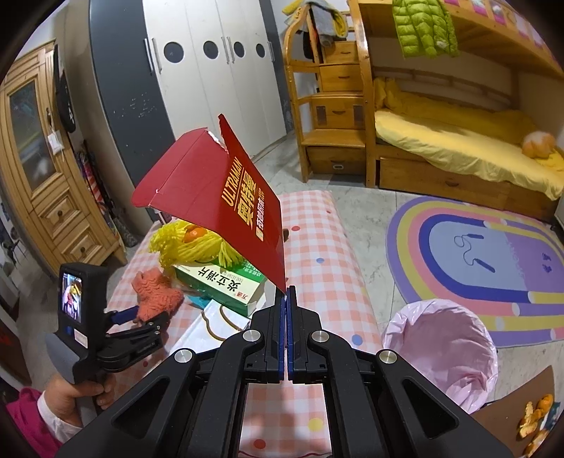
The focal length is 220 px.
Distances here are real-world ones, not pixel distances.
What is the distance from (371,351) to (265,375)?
0.663ft

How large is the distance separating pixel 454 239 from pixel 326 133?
42.16 inches

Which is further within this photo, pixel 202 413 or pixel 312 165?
pixel 312 165

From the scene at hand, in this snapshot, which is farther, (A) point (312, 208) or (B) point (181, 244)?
(A) point (312, 208)

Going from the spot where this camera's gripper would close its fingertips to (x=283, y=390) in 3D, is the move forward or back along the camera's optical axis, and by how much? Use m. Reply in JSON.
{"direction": "forward", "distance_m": 0.057}

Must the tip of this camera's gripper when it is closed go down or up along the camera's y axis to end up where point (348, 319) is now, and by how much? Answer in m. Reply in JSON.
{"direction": "down", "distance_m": 0.060}

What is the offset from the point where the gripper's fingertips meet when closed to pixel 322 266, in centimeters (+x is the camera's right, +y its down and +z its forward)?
(5.4, 0.3, 18.3)

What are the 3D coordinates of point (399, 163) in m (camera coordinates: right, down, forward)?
(0.665, -0.438, 1.083)

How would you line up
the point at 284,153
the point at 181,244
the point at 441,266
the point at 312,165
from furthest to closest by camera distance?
the point at 284,153, the point at 312,165, the point at 441,266, the point at 181,244

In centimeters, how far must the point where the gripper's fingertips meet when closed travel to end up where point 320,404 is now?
13.8

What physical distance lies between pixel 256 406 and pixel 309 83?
286.2 centimetres

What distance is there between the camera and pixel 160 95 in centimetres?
90.5

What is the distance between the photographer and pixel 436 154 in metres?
0.910

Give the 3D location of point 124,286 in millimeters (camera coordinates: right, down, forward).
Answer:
(-327, 95, 349)

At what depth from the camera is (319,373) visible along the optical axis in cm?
6.4

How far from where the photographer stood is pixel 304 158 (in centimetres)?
138.1

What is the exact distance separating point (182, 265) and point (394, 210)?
1084mm

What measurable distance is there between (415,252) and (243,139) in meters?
1.590

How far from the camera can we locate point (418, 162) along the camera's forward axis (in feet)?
3.339

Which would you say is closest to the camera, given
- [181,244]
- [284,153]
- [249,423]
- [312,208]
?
[249,423]

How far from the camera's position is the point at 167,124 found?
3.353ft

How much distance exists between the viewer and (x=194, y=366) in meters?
0.061

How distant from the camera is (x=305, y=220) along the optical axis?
40.6 cm

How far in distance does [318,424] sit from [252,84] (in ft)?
7.322

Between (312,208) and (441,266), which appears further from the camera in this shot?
(441,266)

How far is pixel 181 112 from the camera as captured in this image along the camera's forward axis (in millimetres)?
1097

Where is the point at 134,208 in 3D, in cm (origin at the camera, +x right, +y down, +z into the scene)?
(-91.4, -19.2, 108.7)
